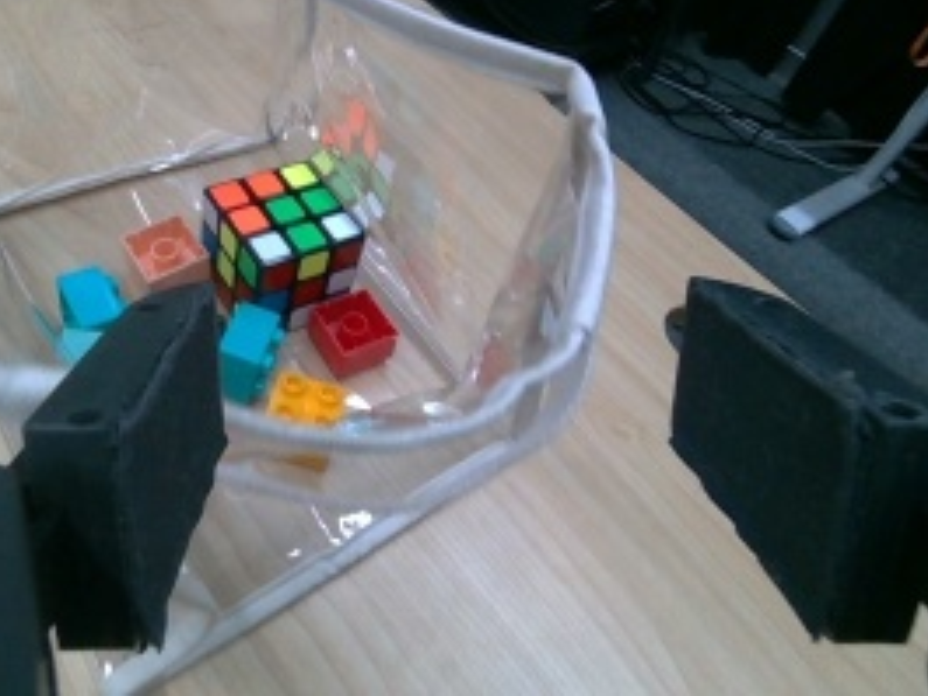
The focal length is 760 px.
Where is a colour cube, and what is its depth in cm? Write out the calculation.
Pixel: (285, 236)
Edges: (213, 266), (362, 228)
Apparent size = sqrt((362 - 213)^2 + (266 - 228)^2) = 154 px
Real size ≈ 7.2 cm
Depth = focal length * real size / apparent size = 760 * 7.2 / 154 = 35.5 cm
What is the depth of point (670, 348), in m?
0.427
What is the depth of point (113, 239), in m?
0.390
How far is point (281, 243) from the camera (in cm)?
33.5
